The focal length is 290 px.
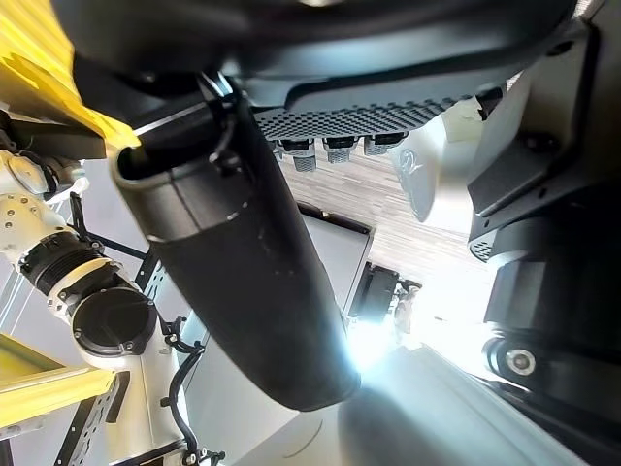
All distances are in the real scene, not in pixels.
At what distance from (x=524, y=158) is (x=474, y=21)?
0.07 m

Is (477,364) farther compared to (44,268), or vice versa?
(44,268)

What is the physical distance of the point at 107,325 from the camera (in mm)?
278

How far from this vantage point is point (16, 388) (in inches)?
13.37

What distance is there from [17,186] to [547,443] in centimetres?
44.6

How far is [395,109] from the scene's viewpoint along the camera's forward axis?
0.06 m

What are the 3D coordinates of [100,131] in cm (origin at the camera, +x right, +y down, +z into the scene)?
(-24.3, -12.4, 33.6)

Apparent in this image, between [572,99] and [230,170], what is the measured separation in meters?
0.09

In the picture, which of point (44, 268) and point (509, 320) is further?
point (44, 268)

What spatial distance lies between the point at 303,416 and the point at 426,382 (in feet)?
0.16

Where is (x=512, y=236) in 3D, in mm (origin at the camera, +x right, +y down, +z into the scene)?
(67, -1, 100)

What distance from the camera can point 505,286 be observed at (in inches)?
4.01

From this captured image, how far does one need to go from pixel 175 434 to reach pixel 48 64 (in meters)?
0.36

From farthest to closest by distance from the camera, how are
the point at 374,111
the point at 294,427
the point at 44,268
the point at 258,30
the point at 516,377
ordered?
the point at 44,268, the point at 294,427, the point at 516,377, the point at 374,111, the point at 258,30

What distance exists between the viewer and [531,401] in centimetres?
8.2

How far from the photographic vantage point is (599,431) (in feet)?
0.24

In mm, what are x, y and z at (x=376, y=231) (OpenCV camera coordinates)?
(352, -51, 1633)

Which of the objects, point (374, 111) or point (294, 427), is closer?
point (374, 111)

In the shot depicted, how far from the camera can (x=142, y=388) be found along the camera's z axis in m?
0.30

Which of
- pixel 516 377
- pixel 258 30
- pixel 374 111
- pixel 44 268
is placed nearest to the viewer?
pixel 258 30

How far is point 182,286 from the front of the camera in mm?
64

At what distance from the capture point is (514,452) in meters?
0.07

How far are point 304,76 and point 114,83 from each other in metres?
0.03
